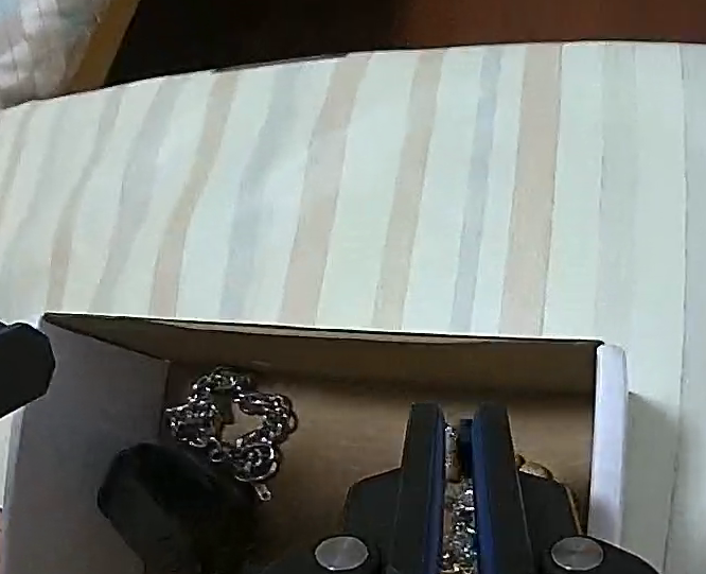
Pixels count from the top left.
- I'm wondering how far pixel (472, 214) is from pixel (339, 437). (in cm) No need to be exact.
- Approximately 9 cm.
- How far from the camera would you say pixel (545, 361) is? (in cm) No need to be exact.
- Approximately 15 cm.
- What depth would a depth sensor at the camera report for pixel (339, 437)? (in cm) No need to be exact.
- Approximately 22 cm.
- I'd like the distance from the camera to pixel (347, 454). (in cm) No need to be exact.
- Approximately 21 cm.
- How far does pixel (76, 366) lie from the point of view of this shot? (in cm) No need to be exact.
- Approximately 21 cm.
